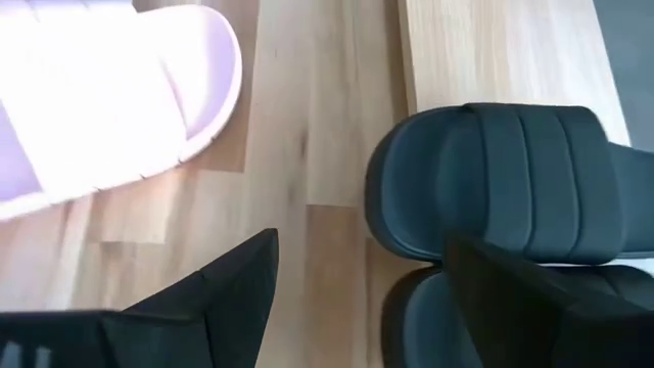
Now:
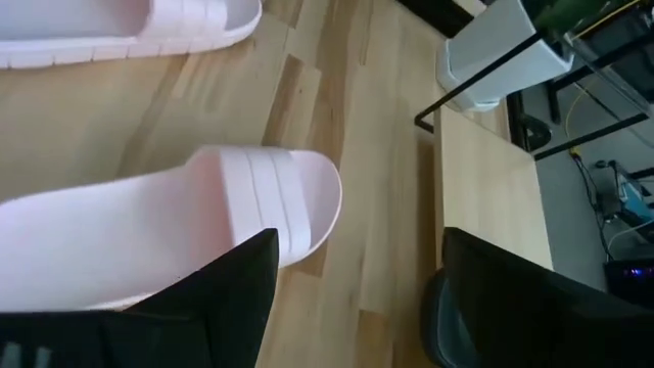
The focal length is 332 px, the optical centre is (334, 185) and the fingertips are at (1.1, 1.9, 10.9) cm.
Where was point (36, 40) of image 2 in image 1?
out of view
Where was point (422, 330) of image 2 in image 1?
[367, 210]
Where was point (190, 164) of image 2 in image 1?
out of view
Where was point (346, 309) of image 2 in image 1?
[287, 206]
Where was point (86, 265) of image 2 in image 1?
out of view
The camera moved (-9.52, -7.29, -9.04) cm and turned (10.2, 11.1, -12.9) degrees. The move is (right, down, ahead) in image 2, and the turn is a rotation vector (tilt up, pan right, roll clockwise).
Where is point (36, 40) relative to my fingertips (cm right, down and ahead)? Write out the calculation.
Match in image 1: out of view, so can't triangulate
Estimated depth ≈ 22.4 cm
Right of the camera ≈ -20.4 cm
Down from the camera ≈ -9.9 cm
From the fingertips = (right, down, depth) − fingertips = (-20.4, -9.9, 22.4) − (1.1, 1.9, 10.9) = (-21.5, -11.8, 11.5) cm
If I closed now, would that point be between the fingertips? no
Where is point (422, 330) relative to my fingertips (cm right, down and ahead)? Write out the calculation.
Match in image 1: (367, 210)
Lens distortion: small
Without the rotation = (367, 210) rotated by (-10.2, -11.1, 12.9) degrees = (289, 270)
Parallax in x = 289 − 422 = -133 px
Pixels from centre = 289 − 334 = -45 px
Depth = (focal length × move right − pixels from centre × move ahead) ÷ parallax = (332 × (-9.52) − (-45) × (-9.04)) ÷ (-133) = (-3160.64 − 406.8) ÷ (-133) = -3567.44 ÷ (-133) = 26.8 cm
Right of the camera = (x − centre x) × depth ÷ focal length = (422 − 334) × 26.8 ÷ 332 = 7.1 cm
Down from the camera = (y − centre y) × depth ÷ focal length = (330 − 185) × 26.8 ÷ 332 = 11.7 cm
From the fingertips = (right, down, depth) − fingertips = (7.1, 11.7, 26.8) − (1.1, 1.9, 10.9) = (6.0, 9.8, 15.9) cm
If I closed now, would that point be between the fingertips? no
